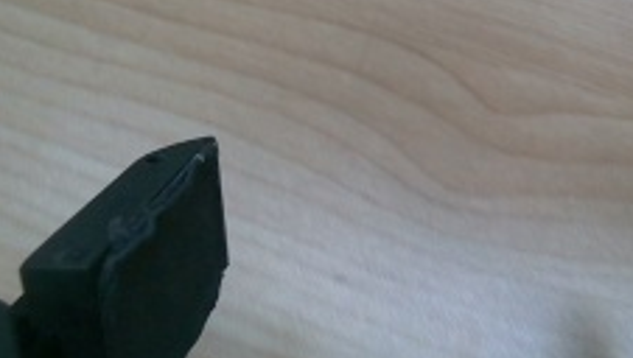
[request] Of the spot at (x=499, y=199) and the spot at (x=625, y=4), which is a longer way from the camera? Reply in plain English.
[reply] The more distant is the spot at (x=625, y=4).
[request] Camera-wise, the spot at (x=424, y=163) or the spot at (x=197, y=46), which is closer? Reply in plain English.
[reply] Pretty sure it's the spot at (x=424, y=163).
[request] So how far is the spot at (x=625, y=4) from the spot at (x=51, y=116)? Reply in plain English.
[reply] Straight line: 15.8 centimeters.
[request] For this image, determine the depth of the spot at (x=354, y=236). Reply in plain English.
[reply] The spot at (x=354, y=236) sits about 14.0 centimeters away.
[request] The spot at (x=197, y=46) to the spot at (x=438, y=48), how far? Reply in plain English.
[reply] It's about 6.6 centimeters.
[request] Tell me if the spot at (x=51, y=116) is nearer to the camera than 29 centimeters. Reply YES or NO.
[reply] YES
